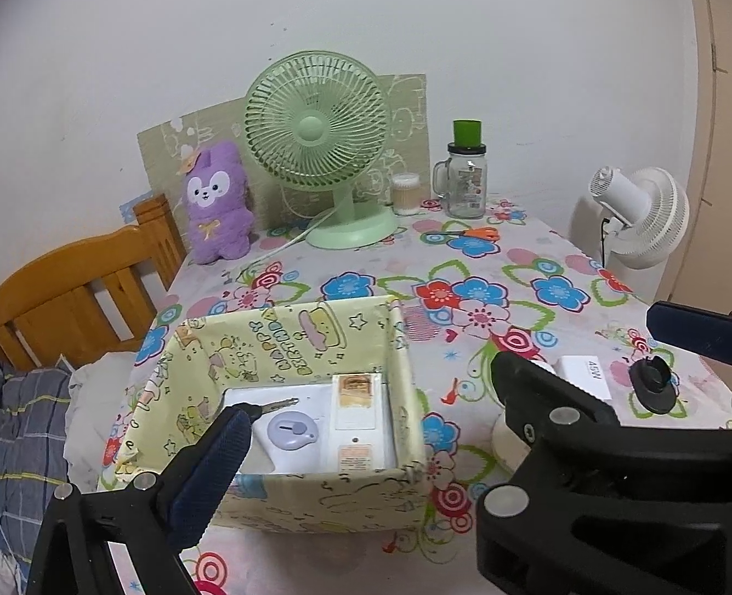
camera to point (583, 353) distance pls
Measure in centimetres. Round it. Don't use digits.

Thirty centimetres

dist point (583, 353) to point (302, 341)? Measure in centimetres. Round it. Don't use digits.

Twenty-nine centimetres

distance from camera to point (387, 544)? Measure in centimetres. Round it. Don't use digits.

Nineteen centimetres

